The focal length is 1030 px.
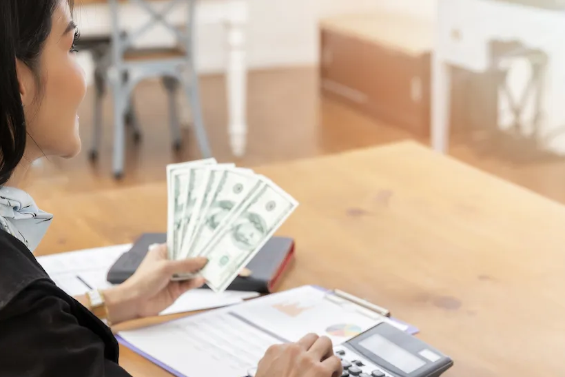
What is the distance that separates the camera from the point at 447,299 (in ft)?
4.61

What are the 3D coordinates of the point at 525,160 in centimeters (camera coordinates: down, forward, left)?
(-12, 445, -104)

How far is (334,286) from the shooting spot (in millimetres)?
1461

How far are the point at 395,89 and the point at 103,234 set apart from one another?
353 centimetres

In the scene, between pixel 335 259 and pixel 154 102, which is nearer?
pixel 335 259

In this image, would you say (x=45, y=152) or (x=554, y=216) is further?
(x=554, y=216)

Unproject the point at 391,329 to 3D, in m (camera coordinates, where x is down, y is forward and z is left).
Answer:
(0.17, 1.24, -0.13)

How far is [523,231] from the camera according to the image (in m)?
1.65

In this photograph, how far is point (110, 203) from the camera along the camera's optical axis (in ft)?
6.07

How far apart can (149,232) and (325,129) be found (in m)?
3.46

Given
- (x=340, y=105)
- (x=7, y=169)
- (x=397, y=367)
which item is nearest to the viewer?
(x=7, y=169)

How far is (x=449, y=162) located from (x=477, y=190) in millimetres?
178

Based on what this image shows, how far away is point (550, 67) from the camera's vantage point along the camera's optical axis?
3692 millimetres

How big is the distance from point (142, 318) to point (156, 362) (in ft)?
0.48

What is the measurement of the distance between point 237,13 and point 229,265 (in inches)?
128

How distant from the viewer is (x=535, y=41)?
12.1ft

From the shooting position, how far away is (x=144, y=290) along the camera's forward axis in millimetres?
1341

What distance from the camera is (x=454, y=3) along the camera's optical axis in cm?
409

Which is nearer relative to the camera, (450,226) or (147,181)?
(450,226)

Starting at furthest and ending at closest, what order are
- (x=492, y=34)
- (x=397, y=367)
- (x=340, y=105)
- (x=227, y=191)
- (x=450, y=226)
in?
(x=340, y=105) > (x=492, y=34) > (x=450, y=226) > (x=227, y=191) > (x=397, y=367)

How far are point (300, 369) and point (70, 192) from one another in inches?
124

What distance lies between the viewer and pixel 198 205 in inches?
55.5

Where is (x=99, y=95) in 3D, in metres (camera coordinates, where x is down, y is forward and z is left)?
(-0.43, 4.73, 0.85)
